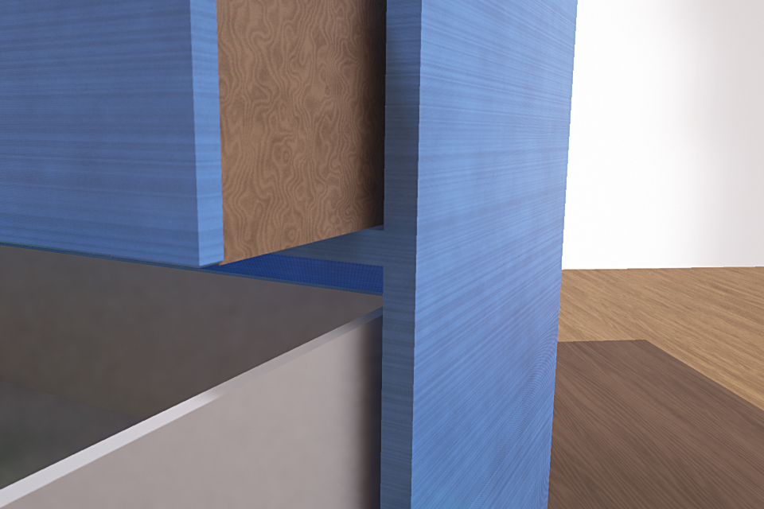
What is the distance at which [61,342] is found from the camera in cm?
53.0

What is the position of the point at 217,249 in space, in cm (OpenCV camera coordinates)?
(-5.6, -0.2, 23.0)

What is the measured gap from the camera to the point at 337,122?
295mm

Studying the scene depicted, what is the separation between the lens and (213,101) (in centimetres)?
22.1

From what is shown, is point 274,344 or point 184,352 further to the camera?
point 184,352

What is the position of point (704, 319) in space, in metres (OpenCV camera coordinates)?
(1.881, 0.378, 3.959)

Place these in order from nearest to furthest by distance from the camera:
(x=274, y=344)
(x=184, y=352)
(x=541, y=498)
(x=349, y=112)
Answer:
(x=349, y=112), (x=274, y=344), (x=184, y=352), (x=541, y=498)

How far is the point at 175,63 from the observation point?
21.4 cm

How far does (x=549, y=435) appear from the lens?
2.043 feet

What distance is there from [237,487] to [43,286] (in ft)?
1.154

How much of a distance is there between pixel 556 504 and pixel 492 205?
468 millimetres

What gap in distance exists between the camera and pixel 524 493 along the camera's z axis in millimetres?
556

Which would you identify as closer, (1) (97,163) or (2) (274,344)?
(1) (97,163)

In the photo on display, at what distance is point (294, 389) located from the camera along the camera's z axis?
28.4 cm

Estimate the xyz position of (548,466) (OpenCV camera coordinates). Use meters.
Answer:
(0.155, 0.198, 0.633)

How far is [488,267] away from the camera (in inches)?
16.29

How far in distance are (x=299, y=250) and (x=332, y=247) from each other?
20 millimetres

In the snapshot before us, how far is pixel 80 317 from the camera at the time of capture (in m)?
0.516

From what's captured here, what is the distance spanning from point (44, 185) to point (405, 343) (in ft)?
0.555

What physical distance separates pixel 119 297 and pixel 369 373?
238 mm

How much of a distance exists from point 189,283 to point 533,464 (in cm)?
32.4

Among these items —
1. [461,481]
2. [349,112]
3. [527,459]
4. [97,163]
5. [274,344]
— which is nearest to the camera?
[97,163]

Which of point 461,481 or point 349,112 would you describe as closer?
point 349,112
